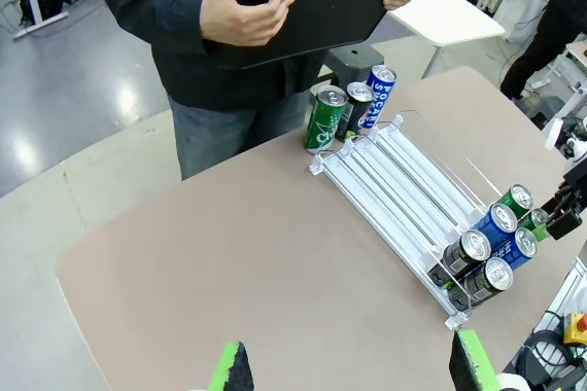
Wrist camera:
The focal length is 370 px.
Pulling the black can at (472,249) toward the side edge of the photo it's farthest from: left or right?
left

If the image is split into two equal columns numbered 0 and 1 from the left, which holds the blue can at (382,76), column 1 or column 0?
column 1

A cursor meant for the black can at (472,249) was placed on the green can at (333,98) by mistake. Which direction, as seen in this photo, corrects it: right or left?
right

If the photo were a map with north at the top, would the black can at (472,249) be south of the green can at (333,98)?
yes

